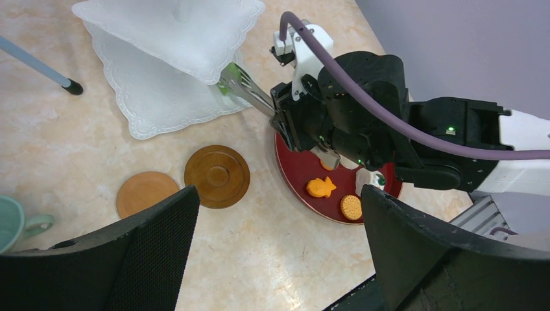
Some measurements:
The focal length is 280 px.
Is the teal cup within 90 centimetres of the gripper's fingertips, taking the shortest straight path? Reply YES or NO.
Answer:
YES
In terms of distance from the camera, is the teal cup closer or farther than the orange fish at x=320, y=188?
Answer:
closer
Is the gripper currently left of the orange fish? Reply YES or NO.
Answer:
YES
